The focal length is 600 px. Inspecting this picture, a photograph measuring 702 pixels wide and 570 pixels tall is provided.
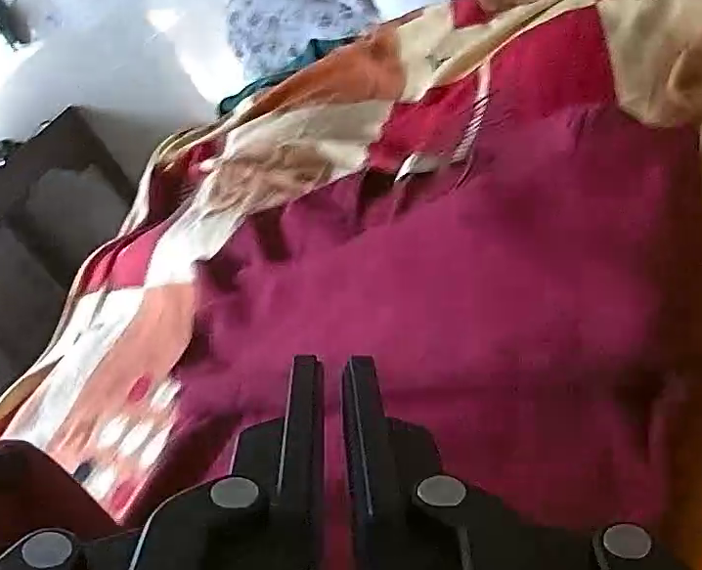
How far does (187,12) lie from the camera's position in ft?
5.05

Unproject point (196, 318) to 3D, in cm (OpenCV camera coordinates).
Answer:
(-12.7, 2.9, 48.5)

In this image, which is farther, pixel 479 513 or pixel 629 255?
pixel 629 255

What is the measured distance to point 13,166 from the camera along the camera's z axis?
1.74 meters

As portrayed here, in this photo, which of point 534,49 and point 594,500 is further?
point 534,49

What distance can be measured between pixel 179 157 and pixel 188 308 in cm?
34.8

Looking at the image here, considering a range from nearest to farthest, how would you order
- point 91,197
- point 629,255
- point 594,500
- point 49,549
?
point 49,549 < point 594,500 < point 629,255 < point 91,197

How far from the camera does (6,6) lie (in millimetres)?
1699

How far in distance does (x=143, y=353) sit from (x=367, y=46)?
0.44 meters

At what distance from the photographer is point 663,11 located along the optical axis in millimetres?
422

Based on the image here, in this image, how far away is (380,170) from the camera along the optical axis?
18.69 inches

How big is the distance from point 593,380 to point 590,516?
2.42 inches

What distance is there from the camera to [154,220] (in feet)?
2.75

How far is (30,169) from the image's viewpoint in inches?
70.69

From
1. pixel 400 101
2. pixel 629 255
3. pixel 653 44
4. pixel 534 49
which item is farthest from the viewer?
pixel 400 101

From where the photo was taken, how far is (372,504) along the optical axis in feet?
0.28

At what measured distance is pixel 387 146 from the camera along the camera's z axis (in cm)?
58.3

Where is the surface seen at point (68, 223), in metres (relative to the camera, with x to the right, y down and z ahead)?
(-1.139, -0.229, 2.233)

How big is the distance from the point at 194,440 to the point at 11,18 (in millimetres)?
2010

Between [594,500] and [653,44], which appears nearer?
[594,500]

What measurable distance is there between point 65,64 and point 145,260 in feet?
5.09

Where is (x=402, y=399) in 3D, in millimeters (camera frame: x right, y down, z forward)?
(27, 61, 316)

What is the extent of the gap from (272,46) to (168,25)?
64.3 cm
